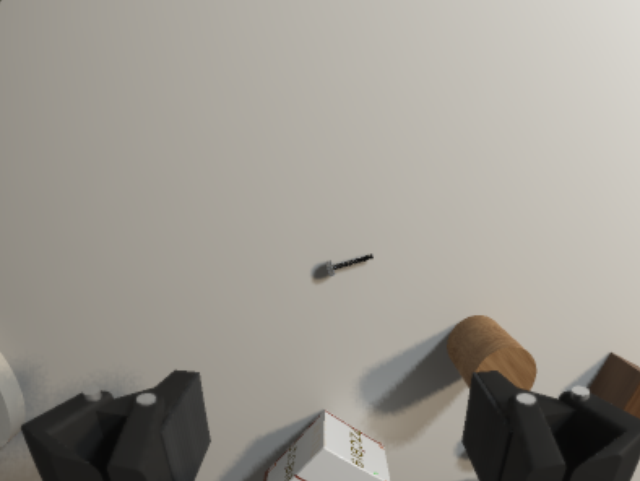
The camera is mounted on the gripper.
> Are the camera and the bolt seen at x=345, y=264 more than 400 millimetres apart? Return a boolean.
False
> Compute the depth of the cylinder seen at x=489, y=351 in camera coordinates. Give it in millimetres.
Approx. 206 millimetres.
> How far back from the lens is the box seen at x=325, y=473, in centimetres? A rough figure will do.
Approx. 23 centimetres.
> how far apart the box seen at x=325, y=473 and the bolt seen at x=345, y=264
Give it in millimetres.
Approx. 133 millimetres.
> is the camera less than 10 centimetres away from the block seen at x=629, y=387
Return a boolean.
False
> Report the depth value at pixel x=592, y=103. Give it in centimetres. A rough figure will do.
Approx. 23 centimetres.
